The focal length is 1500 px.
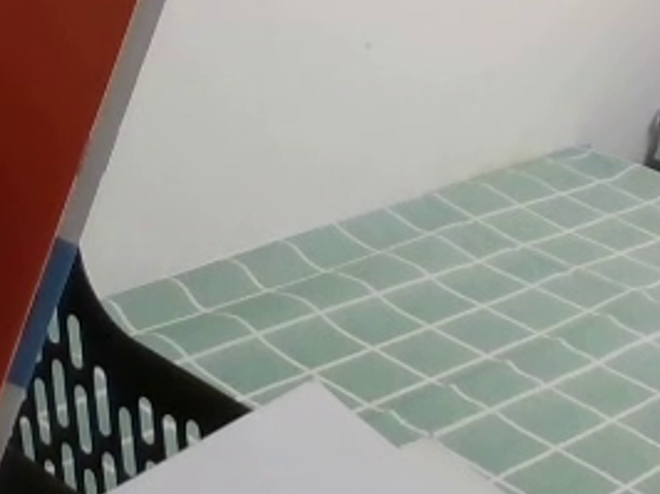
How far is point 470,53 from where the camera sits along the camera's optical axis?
40.86 inches

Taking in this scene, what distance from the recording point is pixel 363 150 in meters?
0.987

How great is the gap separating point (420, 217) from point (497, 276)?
92 mm

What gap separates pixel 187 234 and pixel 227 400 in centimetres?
35.5

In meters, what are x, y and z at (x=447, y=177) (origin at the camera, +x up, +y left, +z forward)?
(0.048, -0.083, 1.075)

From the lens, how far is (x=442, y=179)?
1.071 meters

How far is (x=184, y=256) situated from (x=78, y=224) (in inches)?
17.69

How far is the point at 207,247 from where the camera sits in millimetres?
898

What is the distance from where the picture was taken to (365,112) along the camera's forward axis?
0.972 m

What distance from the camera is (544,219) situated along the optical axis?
1067mm

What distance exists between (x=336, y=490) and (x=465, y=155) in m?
0.630

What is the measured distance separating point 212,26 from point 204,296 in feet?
0.495

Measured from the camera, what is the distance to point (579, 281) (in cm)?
97.5

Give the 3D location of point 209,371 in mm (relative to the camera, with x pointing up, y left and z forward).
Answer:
(-65, 63, 784)

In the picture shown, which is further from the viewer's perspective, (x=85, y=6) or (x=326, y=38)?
(x=326, y=38)

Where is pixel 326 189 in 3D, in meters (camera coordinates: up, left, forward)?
(0.036, 0.002, 0.969)

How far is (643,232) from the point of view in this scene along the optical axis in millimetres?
1073

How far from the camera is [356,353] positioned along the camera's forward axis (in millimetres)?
830

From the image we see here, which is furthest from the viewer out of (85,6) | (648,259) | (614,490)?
(648,259)

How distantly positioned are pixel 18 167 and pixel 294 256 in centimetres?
50.5

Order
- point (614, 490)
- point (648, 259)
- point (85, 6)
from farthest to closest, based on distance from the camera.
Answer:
point (648, 259)
point (614, 490)
point (85, 6)
